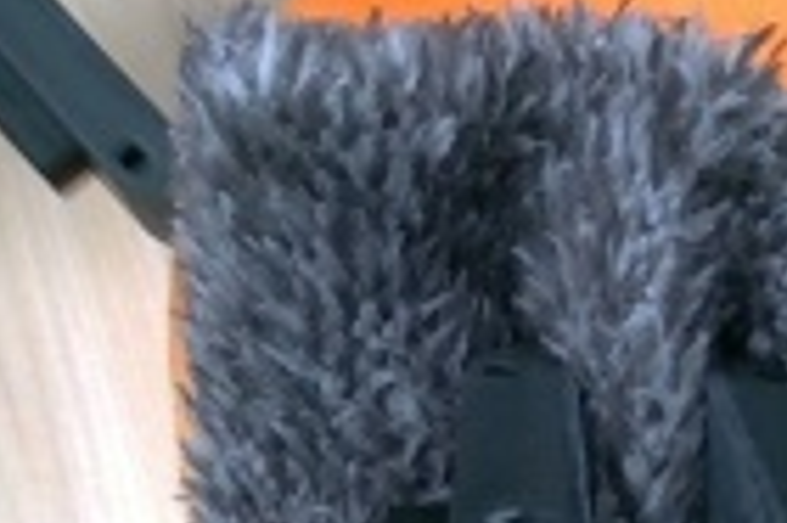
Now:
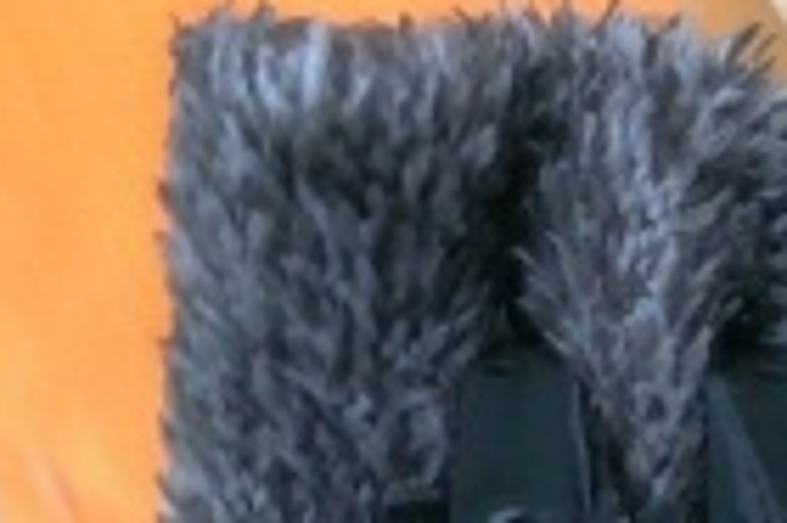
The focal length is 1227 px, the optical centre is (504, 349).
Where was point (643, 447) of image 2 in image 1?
moved
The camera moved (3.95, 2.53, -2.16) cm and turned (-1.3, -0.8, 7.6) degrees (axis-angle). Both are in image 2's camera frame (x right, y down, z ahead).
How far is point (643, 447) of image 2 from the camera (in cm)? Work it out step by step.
Match in image 1: it moved, so can't triangulate
Depth by eye ≈ 8.7 cm
